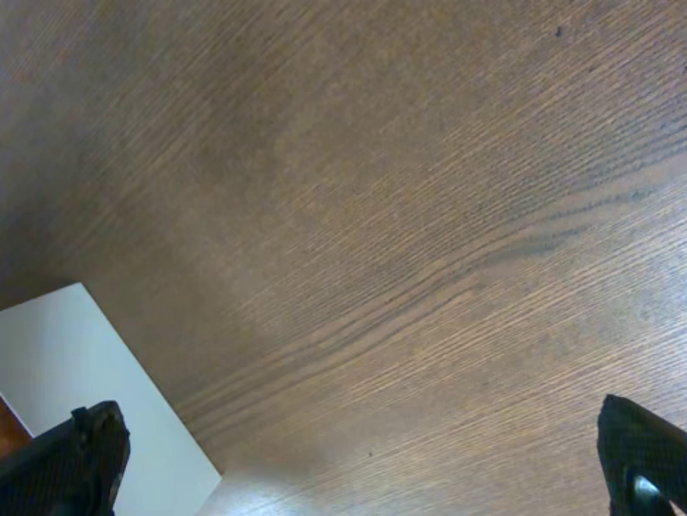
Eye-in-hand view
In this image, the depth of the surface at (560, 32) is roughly 225 millimeters.
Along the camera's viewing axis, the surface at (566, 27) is 224 millimeters out.
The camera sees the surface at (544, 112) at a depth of 236 millimeters.
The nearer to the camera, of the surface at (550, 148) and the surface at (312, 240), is the surface at (550, 148).
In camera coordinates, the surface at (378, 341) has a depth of 297 millimeters.
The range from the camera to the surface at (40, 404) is 290 millimeters.
